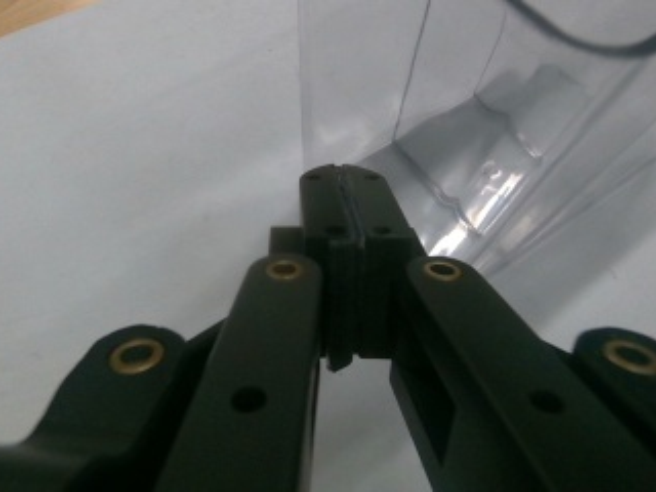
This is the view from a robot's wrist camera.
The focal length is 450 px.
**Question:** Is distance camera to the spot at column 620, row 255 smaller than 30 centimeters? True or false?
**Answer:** True.

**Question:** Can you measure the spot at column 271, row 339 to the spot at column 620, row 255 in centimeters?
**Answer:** ~13.5 centimeters.

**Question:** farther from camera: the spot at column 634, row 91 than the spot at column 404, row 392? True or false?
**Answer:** True.

